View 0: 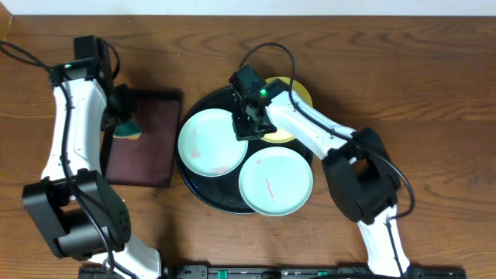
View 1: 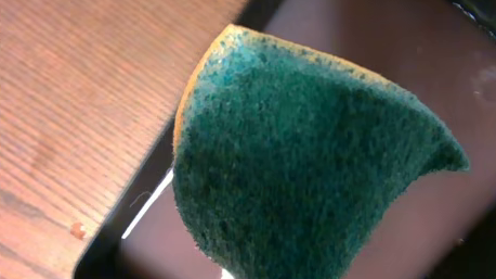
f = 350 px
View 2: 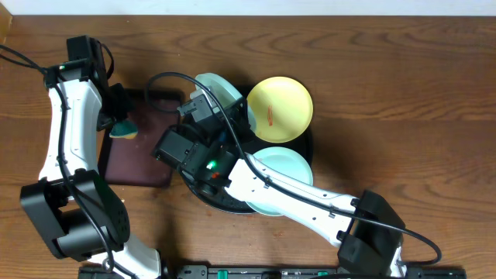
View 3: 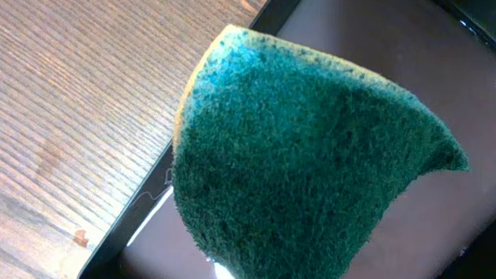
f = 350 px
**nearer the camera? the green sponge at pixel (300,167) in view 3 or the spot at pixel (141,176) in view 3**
It's the green sponge at pixel (300,167) in view 3.

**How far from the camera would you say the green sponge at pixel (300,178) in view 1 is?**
Its depth is about 6 centimeters.

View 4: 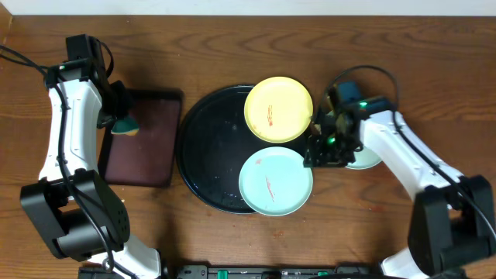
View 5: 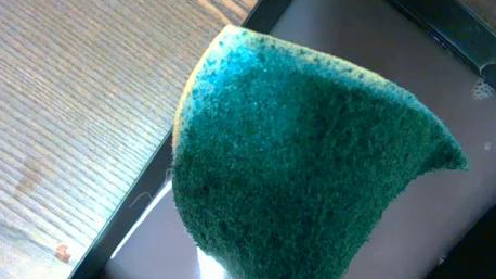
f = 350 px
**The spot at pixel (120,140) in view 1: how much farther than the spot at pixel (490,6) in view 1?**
Around 6 centimeters deeper.

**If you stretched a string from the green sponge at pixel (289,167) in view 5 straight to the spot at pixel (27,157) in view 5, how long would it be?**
I get 23 centimeters.

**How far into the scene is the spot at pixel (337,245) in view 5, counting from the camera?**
Roughly 6 centimeters.

